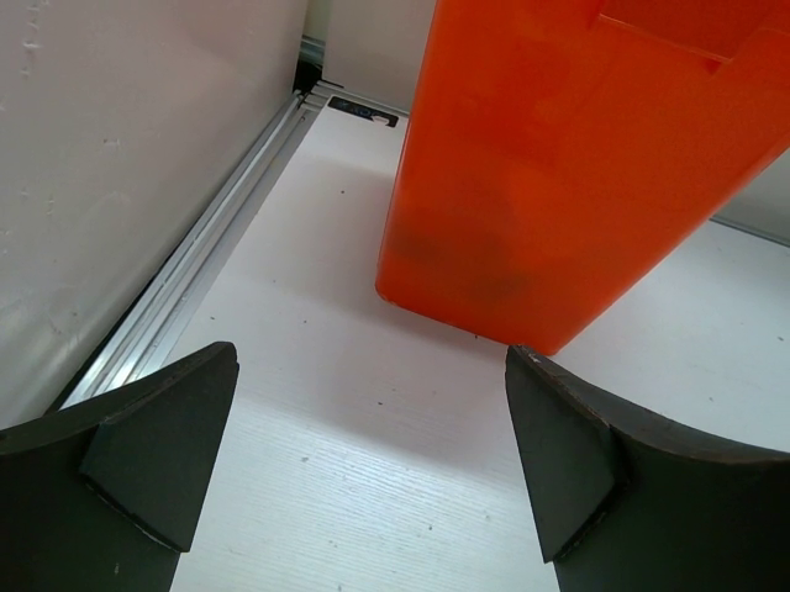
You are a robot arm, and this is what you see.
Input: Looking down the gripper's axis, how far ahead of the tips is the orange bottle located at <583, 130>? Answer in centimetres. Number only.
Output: 21.6
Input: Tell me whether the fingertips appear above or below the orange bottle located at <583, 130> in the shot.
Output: below
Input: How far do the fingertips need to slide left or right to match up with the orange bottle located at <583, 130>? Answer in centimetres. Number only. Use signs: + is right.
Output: 13.8
